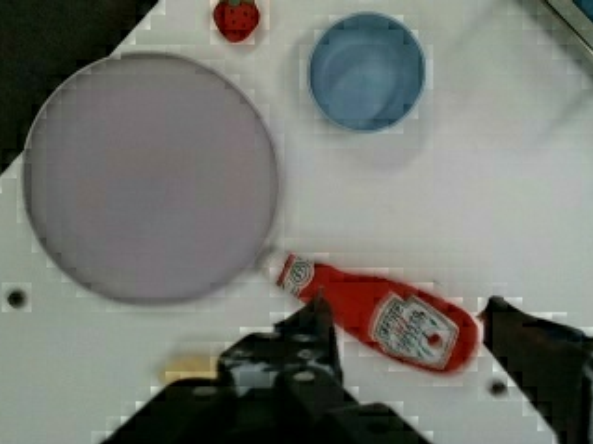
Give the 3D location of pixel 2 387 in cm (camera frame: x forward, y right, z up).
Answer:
(57.9, -29.4, -16.6)

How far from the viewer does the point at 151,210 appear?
567mm

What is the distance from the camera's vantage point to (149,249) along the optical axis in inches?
22.36

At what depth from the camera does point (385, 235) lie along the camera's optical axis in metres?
0.579

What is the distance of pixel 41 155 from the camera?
1.821ft

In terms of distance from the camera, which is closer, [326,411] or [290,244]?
[326,411]

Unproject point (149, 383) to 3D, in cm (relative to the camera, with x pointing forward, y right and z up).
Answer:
(57.9, -14.8, -16.2)

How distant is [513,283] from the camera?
22.85 inches

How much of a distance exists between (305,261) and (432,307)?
128 millimetres

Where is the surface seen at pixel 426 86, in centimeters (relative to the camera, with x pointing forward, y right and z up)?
(57.6, 13.1, 13.7)

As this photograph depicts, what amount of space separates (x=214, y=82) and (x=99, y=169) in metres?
0.142

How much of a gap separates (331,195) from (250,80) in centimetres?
14.2

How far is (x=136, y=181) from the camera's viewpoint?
0.564 metres

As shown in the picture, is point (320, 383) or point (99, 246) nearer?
point (320, 383)

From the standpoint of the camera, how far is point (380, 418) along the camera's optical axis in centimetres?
8.7

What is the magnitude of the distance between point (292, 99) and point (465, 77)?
0.175m

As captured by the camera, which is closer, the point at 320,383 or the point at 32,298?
the point at 320,383

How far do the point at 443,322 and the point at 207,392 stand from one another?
456 millimetres

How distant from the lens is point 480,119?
0.578 metres

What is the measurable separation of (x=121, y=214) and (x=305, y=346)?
47.6 cm

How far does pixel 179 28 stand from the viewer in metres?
0.574
